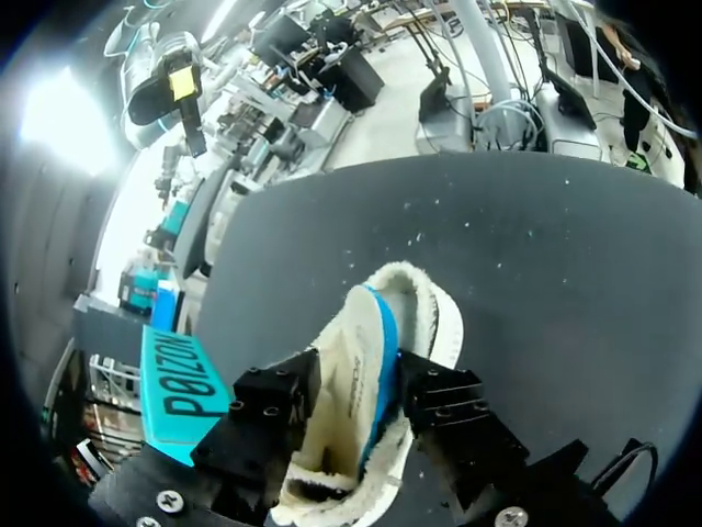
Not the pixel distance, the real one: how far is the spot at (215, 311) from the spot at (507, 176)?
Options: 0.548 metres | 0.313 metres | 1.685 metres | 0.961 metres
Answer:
0.548 metres
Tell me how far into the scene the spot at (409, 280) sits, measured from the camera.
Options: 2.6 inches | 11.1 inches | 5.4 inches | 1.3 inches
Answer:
5.4 inches
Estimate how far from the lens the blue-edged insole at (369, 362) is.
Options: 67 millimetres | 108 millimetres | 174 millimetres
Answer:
108 millimetres
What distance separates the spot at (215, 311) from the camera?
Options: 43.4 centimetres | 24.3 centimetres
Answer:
43.4 centimetres
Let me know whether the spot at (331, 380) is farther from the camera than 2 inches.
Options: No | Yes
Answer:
Yes
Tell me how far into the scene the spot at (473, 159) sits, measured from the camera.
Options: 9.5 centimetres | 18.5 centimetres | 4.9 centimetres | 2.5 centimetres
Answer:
18.5 centimetres
